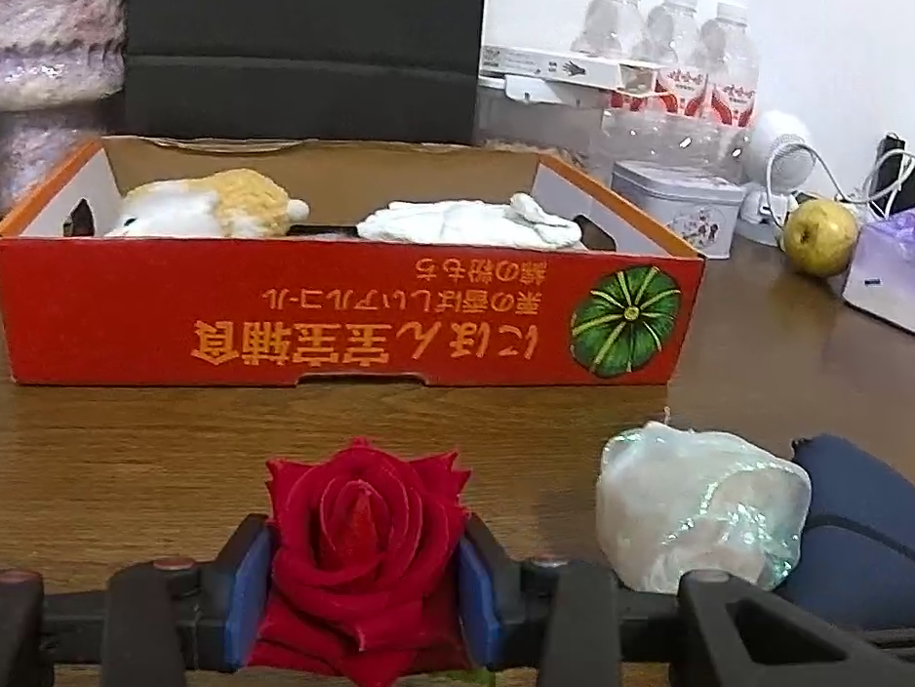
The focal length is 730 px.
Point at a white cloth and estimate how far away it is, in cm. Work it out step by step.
Pixel: (472, 222)
Edges: (370, 214), (576, 223)
Size in pixels = sqrt((576 - 370)^2 + (223 - 214)^2) = 206 px
Physical size ≈ 11.0 cm
Depth = focal length * physical size / size in pixels = 730 * 11.0 / 206 = 39.0 cm
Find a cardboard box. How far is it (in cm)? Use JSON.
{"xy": [93, 311], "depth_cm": 29.4}
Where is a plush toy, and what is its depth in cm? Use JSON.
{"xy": [190, 205], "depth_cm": 33.9}
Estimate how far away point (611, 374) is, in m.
0.346
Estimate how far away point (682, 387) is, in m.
0.355
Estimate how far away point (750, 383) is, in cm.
36.8
